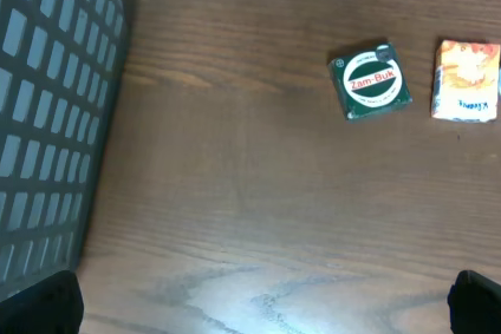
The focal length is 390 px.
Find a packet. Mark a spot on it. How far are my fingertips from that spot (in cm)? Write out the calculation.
Where the fingertips would meet: pixel (257, 293), depth ≈ 9.5 cm
Packet: pixel (464, 98), depth ≈ 36.2 cm
Forward = object depth - fingertip depth = 36.2 - 9.5 = 26.7 cm
Right of the fingertips ≈ 19.4 cm
Down from the fingertips ≈ -9.0 cm
Total distance = √(forward² + right² + down²) = √(26.7² + 19.4² + (-9.0)²) = 34.2 cm
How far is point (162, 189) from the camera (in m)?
0.397
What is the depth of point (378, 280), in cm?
37.3
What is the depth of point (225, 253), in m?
0.385
